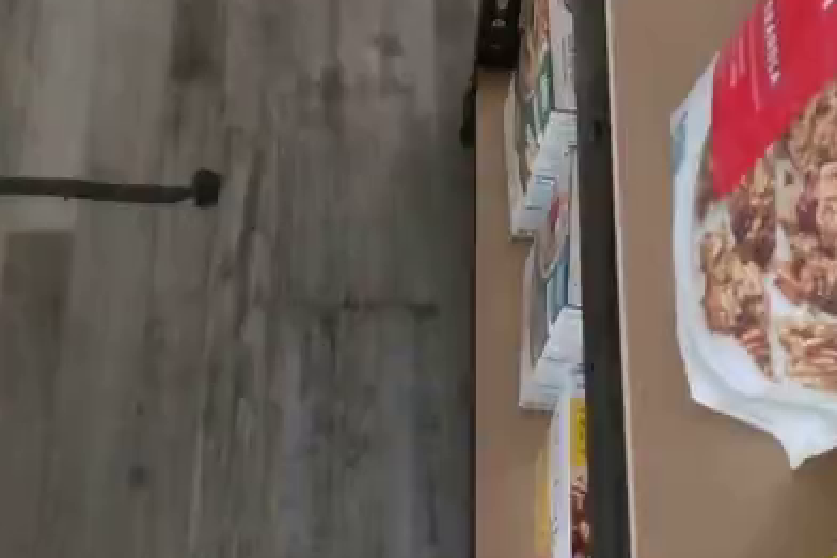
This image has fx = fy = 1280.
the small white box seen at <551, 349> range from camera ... 0.926 metres.
